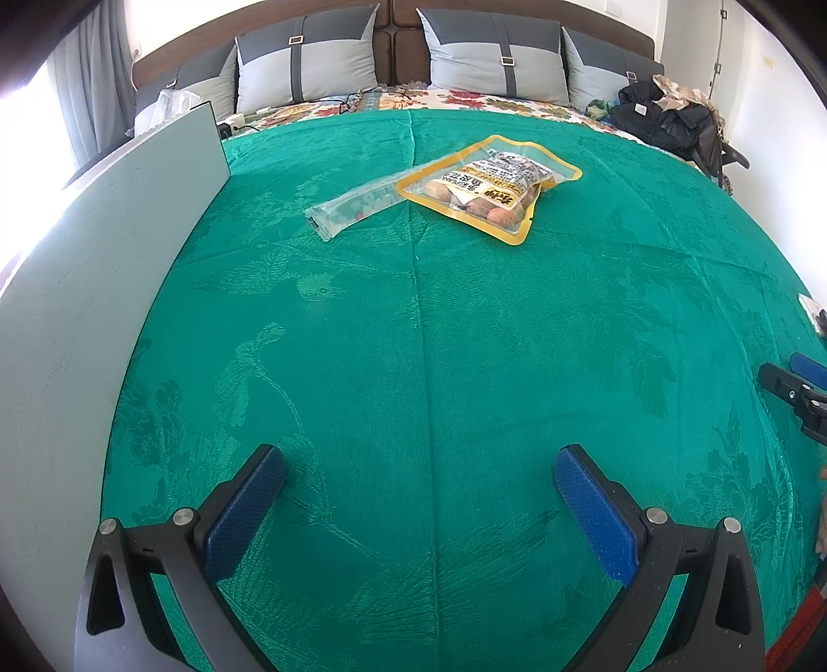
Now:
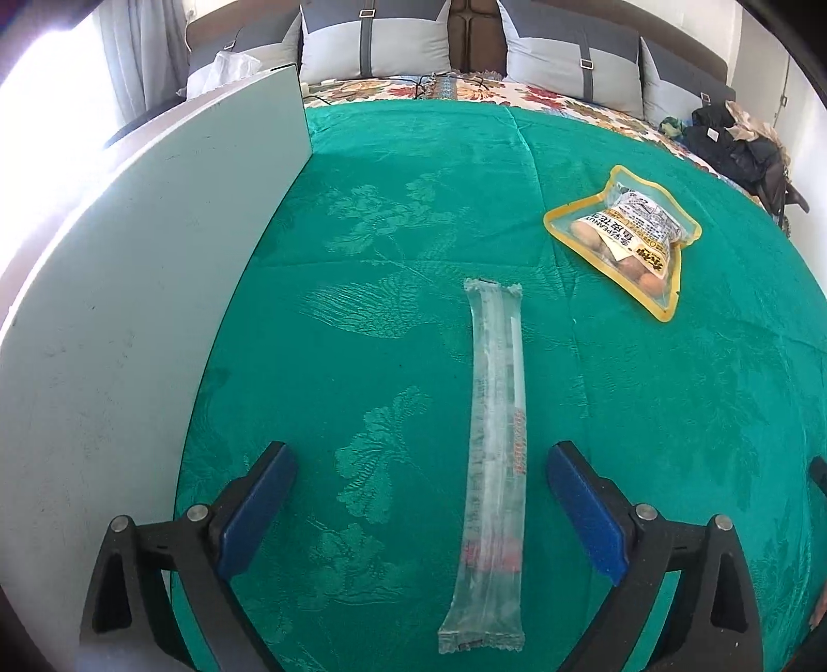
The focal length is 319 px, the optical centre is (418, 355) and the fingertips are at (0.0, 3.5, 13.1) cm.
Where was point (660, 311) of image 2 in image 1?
[509, 236]
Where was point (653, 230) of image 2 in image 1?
[507, 174]
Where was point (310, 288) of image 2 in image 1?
[212, 272]
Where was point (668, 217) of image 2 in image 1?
[534, 165]
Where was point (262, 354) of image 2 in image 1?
[175, 323]
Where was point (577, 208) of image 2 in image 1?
[431, 171]
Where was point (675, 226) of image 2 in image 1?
[543, 171]
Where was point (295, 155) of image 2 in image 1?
[213, 179]
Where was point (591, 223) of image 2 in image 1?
[441, 180]
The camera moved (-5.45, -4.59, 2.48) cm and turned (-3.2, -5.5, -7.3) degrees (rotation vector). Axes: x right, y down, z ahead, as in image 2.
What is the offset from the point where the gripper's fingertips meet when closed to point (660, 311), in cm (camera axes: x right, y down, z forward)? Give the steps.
Match in image 1: (509, 236)
Lens distortion: too large to triangulate
Depth by eye ≈ 13.7 cm
Right of the camera ≈ 13.4 cm
Down from the camera ≈ -2.4 cm
From the fingertips = (right, down, depth) - fingertips = (13.4, -2.4, 13.7) - (0.0, 3.5, 13.1) = (13.4, -5.9, 0.6) cm
Would the fingertips close on that exact spot? no
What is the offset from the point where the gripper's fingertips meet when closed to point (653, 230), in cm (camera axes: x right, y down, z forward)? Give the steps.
Match in image 1: (507, 174)
Lens distortion: too large to triangulate
Depth by eye ≈ 15.2 cm
Right of the camera ≈ 15.2 cm
Down from the camera ≈ -8.0 cm
From the fingertips = (right, down, depth) - fingertips = (15.2, -8.0, 15.2) - (0.0, 3.5, 13.1) = (15.2, -11.5, 2.1) cm
Would the fingertips close on that exact spot? no
